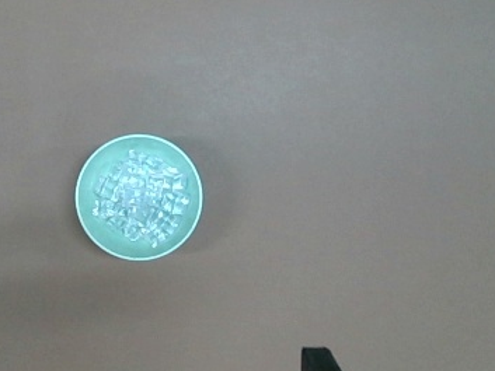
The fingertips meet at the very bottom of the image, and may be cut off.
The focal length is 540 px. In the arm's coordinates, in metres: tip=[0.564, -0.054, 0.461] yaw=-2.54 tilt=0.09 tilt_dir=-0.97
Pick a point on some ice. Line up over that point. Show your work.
Ice: at (140, 193)
Where the gripper would land: (163, 204)
Offset right in the picture: about -0.026 m
Offset up in the picture: about 0.012 m
Picture right, in the arm's axes = (cos(yaw), sin(yaw)) = (cos(-2.54), sin(-2.54)) = (-0.824, -0.566)
Picture up, in the arm's axes = (-sin(yaw), cos(yaw)) = (0.566, -0.824)
Move = offset right * picture right + offset up * picture up = -0.026 * (-0.824, -0.566) + 0.012 * (0.566, -0.824) = (0.028, 0.005) m
Target = tip + move = (0.564, -0.054) + (0.028, 0.005) = (0.592, -0.049) m
Distance to move = sqrt(0.028^2 + 0.005^2) = 0.028 m
Lined up before moving (within 0.02 m)? 0.028 >= 0.02, so no
